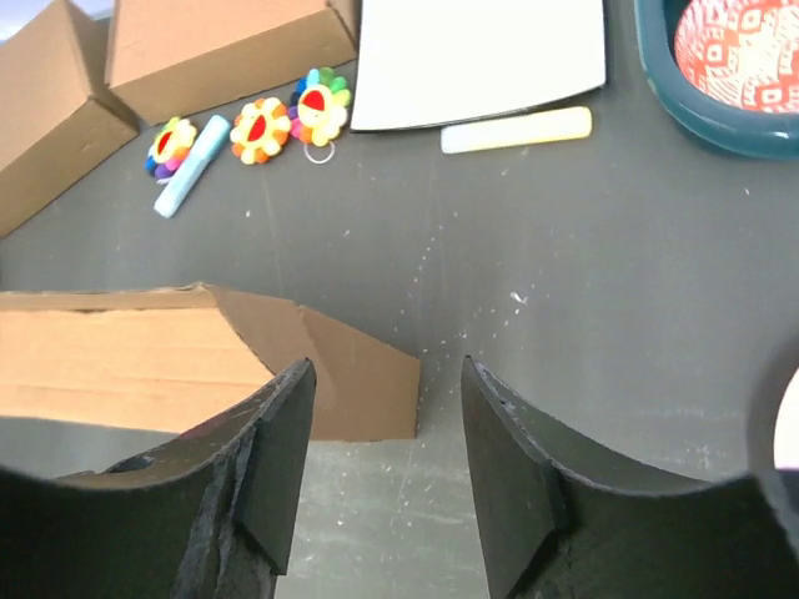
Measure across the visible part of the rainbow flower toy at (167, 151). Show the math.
Actual size ≈ 6.9 cm
Endpoints: (151, 174), (189, 122)
Size in pixels = √((189 − 151)² + (174 − 122)²) = 64 px
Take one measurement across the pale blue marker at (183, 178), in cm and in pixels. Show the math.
Actual size ≈ 11.7 cm
Endpoints: (160, 212), (225, 119)
Size in pixels = √((225 − 160)² + (212 − 119)²) = 113 px
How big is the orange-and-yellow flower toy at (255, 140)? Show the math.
Actual size ≈ 6.9 cm
Endpoints: (244, 163), (276, 99)
Size in pixels = √((276 − 244)² + (163 − 99)²) = 72 px
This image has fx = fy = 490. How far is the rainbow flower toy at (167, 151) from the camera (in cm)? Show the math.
Depth = focal length × actual size / size in pixels = 490 × 6.9 / 64 = 52.8 cm
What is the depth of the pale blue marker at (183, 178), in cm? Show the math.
Depth = focal length × actual size / size in pixels = 490 × 11.7 / 113 = 50.7 cm
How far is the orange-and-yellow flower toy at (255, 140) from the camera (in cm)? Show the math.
Depth = focal length × actual size / size in pixels = 490 × 6.9 / 72 = 47.0 cm
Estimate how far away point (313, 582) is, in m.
0.371
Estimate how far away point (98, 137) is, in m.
0.541
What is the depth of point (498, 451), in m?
0.098
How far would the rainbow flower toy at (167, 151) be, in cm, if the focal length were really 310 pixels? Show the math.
Depth = focal length × actual size / size in pixels = 310 × 6.9 / 64 = 33.4 cm
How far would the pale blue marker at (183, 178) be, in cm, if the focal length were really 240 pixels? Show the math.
Depth = focal length × actual size / size in pixels = 240 × 11.7 / 113 = 24.8 cm
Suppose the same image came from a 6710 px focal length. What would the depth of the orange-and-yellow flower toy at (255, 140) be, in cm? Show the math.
Depth = focal length × actual size / size in pixels = 6710 × 6.9 / 72 = 643.0 cm
